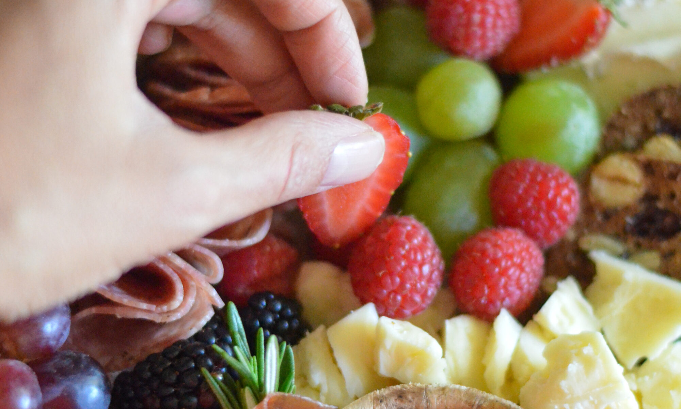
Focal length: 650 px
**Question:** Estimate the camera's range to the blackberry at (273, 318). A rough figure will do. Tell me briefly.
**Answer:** Along the camera's viewing axis, the blackberry at (273, 318) is 6 in out.

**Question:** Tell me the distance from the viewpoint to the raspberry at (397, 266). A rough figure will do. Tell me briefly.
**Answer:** In this image, the depth of the raspberry at (397, 266) is roughly 6 in.

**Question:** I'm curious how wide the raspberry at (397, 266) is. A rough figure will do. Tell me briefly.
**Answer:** The estimated width of the raspberry at (397, 266) is 1 in.

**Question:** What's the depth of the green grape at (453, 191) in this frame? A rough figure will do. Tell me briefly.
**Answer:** Looking through the camera, the green grape at (453, 191) is about 7 in away.

